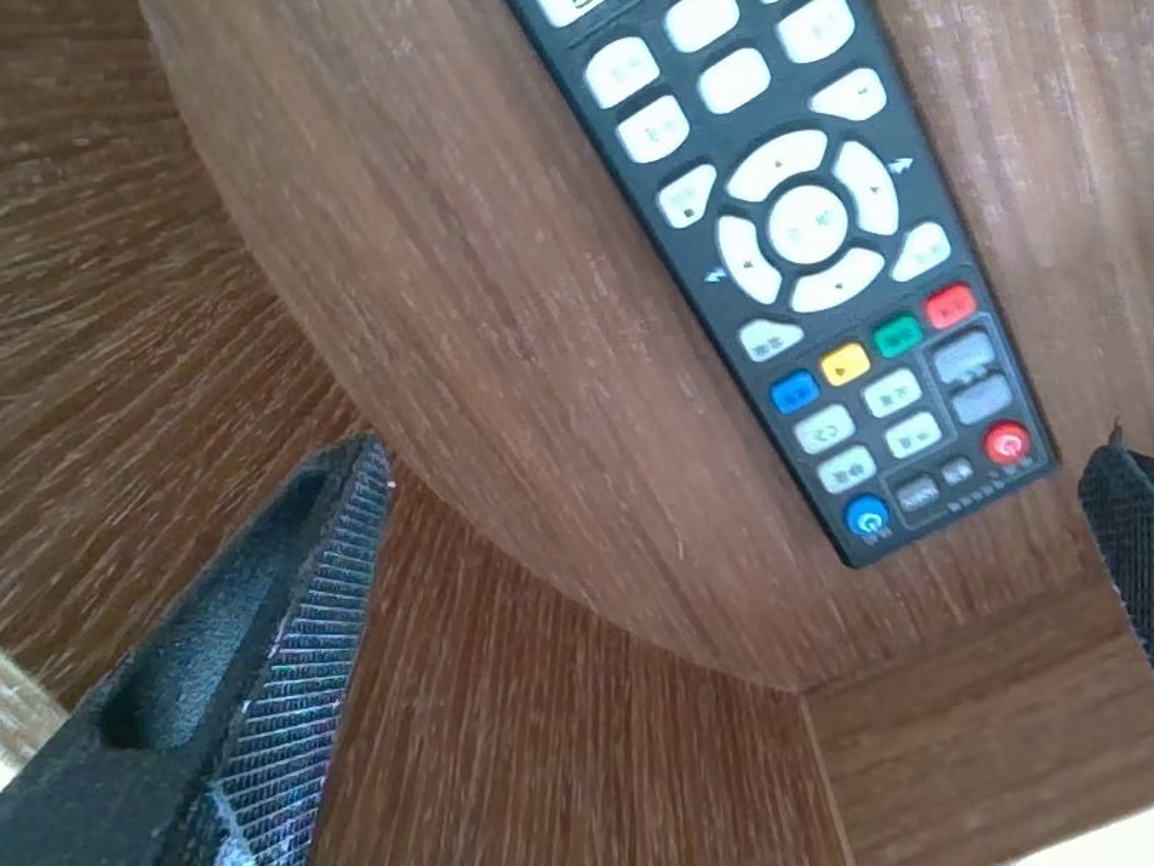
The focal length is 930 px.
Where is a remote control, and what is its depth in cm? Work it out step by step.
Position in the image: (724, 72)
Edges: (678, 280), (921, 133)
Size in pixels = √((921 − 678)² + (280 − 133)²) = 284 px
Actual size ≈ 4.7 cm
Distance = focal length × actual size ÷ size in pixels = 930 × 4.7 ÷ 284 = 15.4 cm
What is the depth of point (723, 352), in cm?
17.1
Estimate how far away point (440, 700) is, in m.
0.150
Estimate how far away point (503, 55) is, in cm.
15.9
